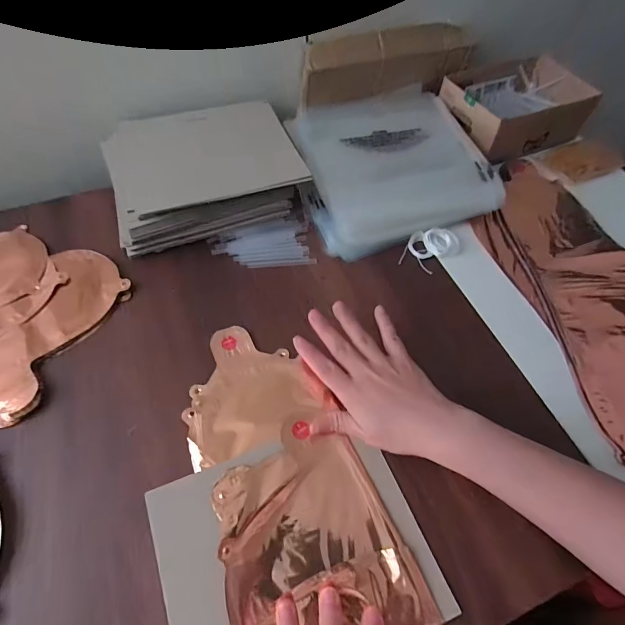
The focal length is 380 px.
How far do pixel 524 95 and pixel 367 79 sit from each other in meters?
0.259

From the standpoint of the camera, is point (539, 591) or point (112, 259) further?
point (112, 259)

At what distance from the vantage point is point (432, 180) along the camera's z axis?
0.483 m

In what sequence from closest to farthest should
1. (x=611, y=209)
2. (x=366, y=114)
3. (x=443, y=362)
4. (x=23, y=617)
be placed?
1. (x=23, y=617)
2. (x=443, y=362)
3. (x=366, y=114)
4. (x=611, y=209)

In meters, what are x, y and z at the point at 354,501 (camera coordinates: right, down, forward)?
(0.035, 0.155, 0.314)

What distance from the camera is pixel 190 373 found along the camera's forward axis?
1.203ft

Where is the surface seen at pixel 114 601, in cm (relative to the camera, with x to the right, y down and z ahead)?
(-14.2, 20.7, 27.5)

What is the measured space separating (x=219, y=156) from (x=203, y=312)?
24.0 cm

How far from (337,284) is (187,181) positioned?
9.78 inches

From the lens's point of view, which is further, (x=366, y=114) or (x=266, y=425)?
(x=366, y=114)

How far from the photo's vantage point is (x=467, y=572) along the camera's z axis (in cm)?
29.1

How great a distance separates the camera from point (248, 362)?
1.237 ft

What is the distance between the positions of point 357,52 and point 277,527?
0.534m

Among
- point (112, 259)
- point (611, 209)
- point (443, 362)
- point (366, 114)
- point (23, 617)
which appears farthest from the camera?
point (611, 209)

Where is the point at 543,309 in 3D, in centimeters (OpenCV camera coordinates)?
(25.2, -0.4, 41.9)

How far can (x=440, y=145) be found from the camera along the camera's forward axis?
0.502 m

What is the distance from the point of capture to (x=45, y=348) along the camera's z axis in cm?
37.5

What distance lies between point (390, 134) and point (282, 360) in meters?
0.340

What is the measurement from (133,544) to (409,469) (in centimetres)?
22.6

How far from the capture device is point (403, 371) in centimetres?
33.9

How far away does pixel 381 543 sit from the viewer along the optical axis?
0.981 feet

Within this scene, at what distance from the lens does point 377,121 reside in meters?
0.518
